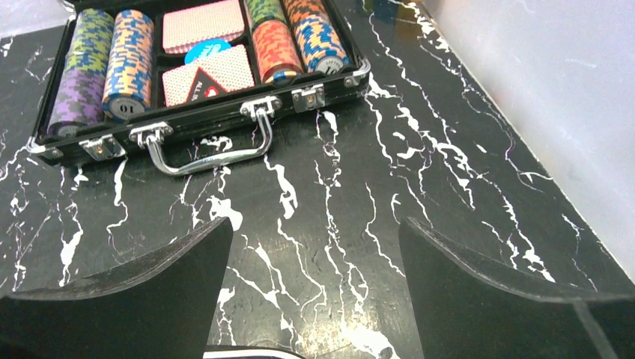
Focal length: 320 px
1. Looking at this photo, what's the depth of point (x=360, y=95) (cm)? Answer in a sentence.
The camera sees point (x=360, y=95) at a depth of 30.1cm.
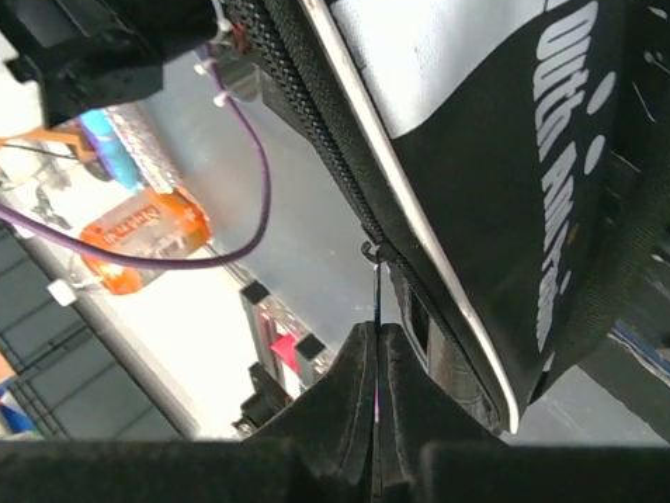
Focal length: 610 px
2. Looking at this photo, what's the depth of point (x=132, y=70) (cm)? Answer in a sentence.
The camera sees point (x=132, y=70) at a depth of 36.9cm.
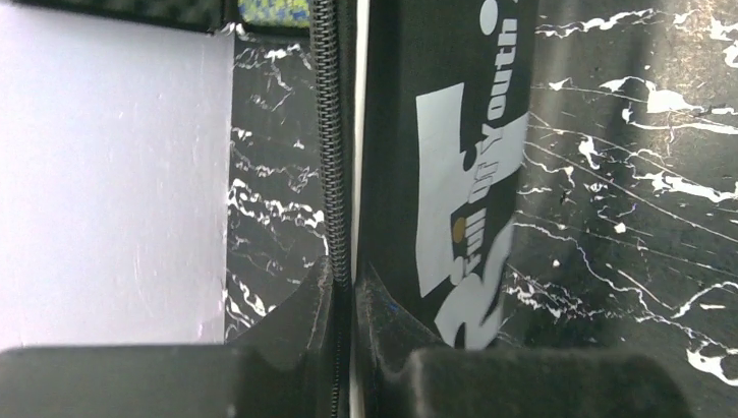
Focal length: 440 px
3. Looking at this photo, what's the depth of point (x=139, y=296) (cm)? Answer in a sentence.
The camera sees point (x=139, y=296) at a depth of 53.3cm.
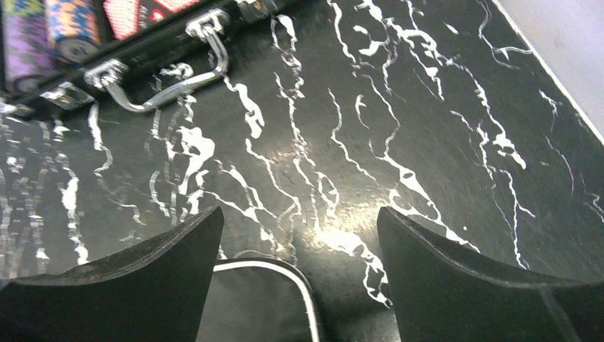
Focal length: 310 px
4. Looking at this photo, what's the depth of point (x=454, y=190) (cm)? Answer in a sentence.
The camera sees point (x=454, y=190) at a depth of 20.5cm.
